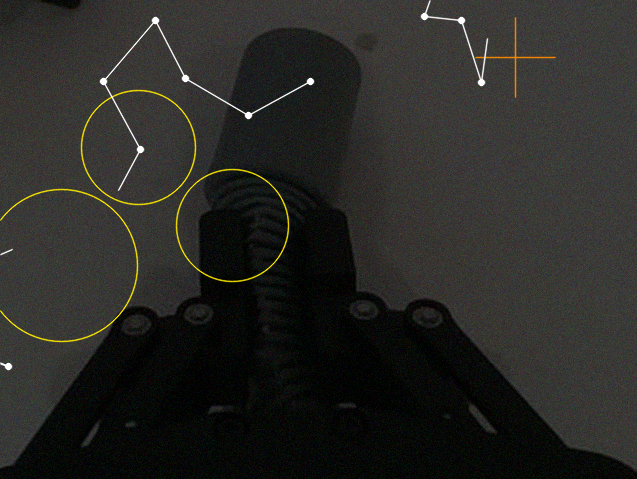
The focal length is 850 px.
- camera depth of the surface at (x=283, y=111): 18.1 cm
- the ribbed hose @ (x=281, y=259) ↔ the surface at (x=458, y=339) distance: 3.7 cm
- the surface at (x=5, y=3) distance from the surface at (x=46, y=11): 1.3 cm
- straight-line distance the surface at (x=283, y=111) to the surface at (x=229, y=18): 5.4 cm
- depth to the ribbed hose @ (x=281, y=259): 16.8 cm
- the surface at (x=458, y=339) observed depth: 15.3 cm
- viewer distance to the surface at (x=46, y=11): 22.1 cm
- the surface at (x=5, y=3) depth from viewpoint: 22.3 cm
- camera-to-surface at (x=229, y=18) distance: 22.1 cm
